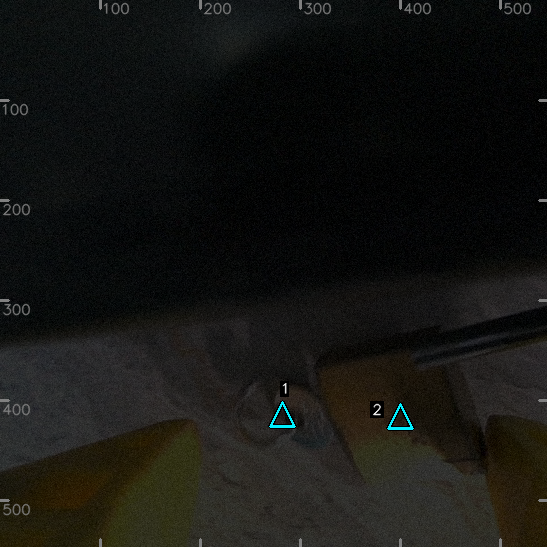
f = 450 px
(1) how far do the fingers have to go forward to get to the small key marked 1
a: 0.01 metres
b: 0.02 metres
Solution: a: 0.01 metres
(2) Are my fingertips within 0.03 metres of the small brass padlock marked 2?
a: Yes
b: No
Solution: a: Yes
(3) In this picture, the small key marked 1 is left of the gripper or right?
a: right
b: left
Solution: b: left
